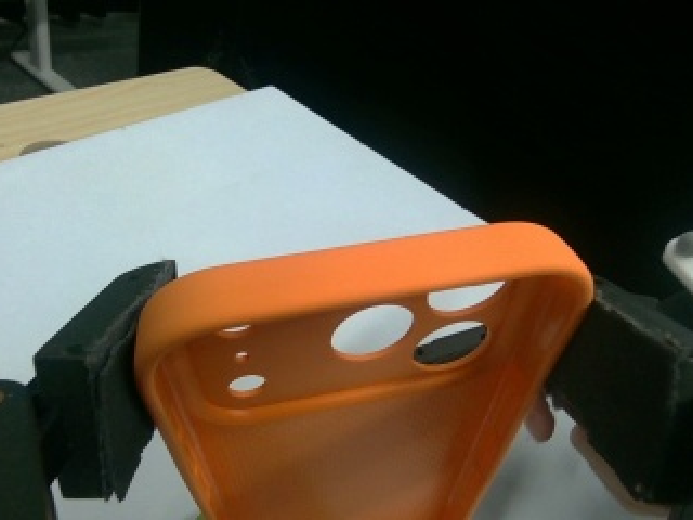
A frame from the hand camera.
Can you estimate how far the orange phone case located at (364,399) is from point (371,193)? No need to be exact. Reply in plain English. As the crow flies, point (371,193) to the orange phone case located at (364,399) is 35 centimetres.
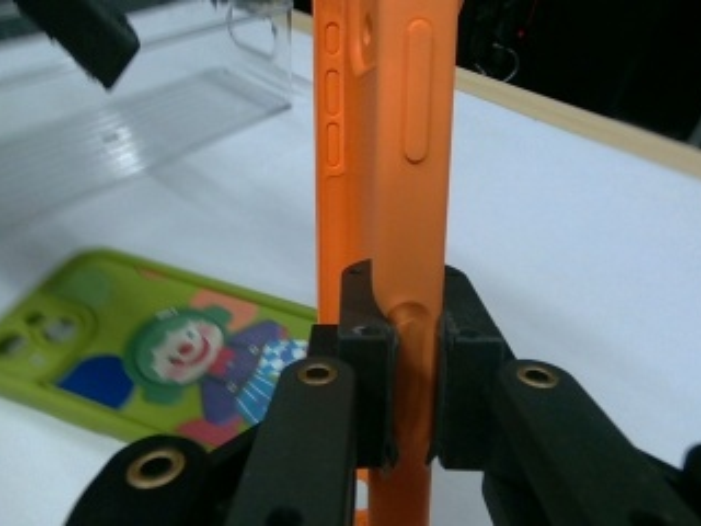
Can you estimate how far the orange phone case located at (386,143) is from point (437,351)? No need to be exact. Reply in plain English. As the crow flies, point (437,351) to the orange phone case located at (386,143) is 3 centimetres.
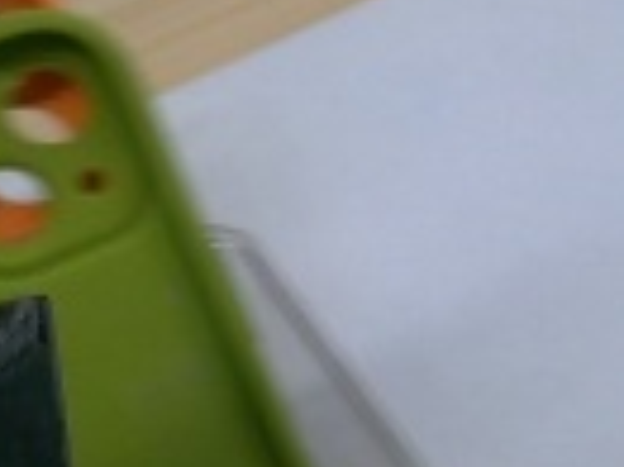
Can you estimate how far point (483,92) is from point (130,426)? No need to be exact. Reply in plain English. As the crow flies, point (130,426) to point (483,92) is 18 centimetres.
